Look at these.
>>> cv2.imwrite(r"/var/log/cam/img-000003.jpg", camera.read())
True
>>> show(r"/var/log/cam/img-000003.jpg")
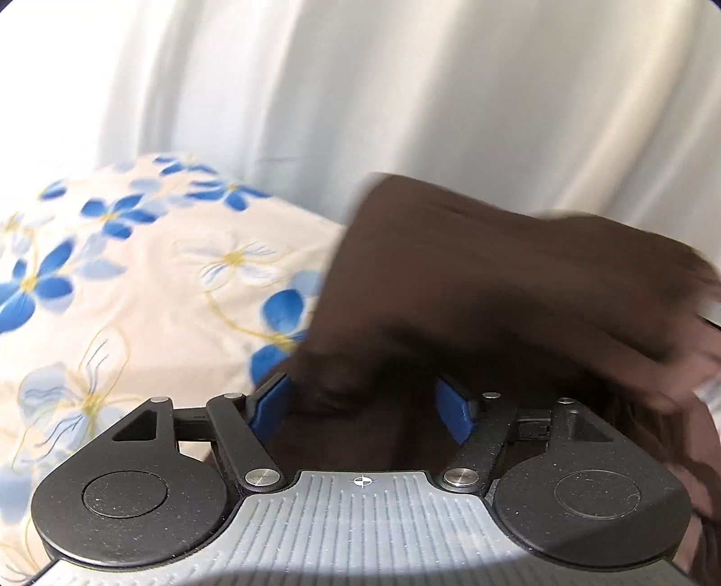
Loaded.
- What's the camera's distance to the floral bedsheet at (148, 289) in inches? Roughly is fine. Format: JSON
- {"estimate_in": 9}
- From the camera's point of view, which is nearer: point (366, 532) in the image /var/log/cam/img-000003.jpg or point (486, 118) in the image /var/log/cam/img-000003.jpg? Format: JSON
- {"estimate": "point (366, 532) in the image /var/log/cam/img-000003.jpg"}
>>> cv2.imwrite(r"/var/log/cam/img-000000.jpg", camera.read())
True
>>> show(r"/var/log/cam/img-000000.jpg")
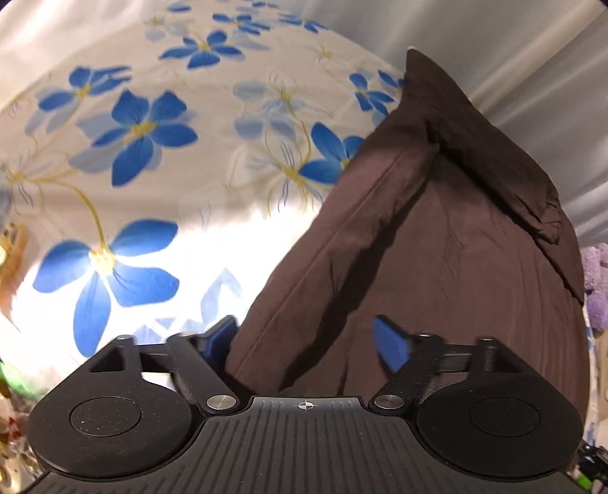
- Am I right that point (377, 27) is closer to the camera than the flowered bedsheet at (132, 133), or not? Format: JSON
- {"estimate": false}
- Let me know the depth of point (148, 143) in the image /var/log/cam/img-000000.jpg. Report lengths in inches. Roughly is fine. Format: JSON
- {"estimate_in": 8}
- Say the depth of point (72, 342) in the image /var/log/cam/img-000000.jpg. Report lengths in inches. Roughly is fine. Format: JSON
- {"estimate_in": 5}
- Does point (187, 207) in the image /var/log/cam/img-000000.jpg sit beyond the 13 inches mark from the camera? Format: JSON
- {"estimate": false}
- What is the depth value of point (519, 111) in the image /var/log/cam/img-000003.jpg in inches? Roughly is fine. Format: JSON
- {"estimate_in": 13}
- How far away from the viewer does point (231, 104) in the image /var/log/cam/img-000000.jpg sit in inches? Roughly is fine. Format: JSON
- {"estimate_in": 9}
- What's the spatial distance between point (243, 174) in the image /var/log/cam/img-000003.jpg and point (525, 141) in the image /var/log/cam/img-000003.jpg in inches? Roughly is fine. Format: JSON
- {"estimate_in": 16}
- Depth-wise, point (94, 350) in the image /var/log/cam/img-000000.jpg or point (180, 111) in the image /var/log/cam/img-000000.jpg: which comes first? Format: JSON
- {"estimate": "point (94, 350) in the image /var/log/cam/img-000000.jpg"}
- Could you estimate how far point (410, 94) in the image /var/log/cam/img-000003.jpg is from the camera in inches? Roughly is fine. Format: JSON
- {"estimate_in": 14}
